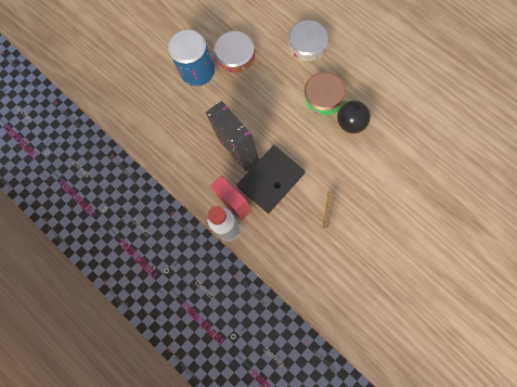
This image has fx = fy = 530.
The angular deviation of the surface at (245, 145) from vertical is 1 deg.
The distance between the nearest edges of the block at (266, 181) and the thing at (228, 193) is 13 mm.
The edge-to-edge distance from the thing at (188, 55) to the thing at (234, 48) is 8 mm.
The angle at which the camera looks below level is 75 deg.
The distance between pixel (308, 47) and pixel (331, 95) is 120 mm.
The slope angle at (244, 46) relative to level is 0 deg.
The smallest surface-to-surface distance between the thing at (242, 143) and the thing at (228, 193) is 47 mm.
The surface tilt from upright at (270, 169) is 90 deg.
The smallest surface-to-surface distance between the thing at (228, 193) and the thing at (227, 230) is 7 mm.
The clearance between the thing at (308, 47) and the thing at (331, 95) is 43 mm.
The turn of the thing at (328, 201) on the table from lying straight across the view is 79 deg.
